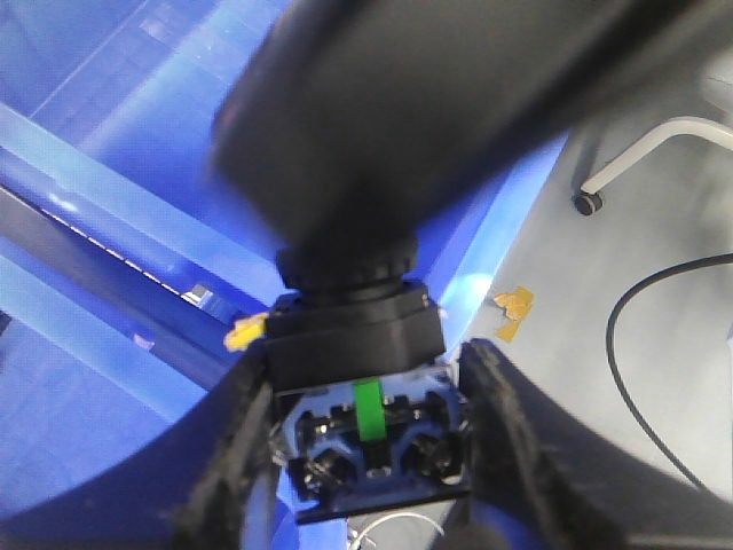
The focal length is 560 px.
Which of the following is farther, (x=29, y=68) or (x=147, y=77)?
(x=147, y=77)

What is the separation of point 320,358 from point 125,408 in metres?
0.284

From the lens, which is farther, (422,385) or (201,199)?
(201,199)

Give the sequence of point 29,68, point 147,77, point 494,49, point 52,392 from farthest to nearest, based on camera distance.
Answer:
point 147,77
point 29,68
point 52,392
point 494,49

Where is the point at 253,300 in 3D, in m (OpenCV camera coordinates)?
(-0.042, 0.019, 0.210)

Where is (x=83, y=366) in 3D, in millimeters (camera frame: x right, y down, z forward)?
(-175, 72, 348)

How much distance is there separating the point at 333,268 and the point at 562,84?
0.055m

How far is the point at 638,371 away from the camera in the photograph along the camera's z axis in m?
1.172

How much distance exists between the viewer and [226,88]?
0.424 metres

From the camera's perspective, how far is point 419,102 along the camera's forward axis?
77mm

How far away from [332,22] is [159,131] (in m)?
0.360

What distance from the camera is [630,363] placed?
3.865 feet

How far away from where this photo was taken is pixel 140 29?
1.408 ft

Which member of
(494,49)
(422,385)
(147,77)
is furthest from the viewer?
(147,77)

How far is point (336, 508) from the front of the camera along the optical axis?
0.347 ft

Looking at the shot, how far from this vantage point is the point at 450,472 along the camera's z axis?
0.355 ft

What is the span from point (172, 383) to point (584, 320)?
114.4 cm

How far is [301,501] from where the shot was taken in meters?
0.107

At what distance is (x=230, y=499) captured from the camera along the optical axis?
0.254ft

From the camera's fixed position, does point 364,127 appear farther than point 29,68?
No

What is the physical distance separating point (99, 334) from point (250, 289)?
0.053 meters

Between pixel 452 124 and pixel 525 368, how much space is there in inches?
45.67

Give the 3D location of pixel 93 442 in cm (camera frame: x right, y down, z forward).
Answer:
(-16.2, 11.4, 33.4)
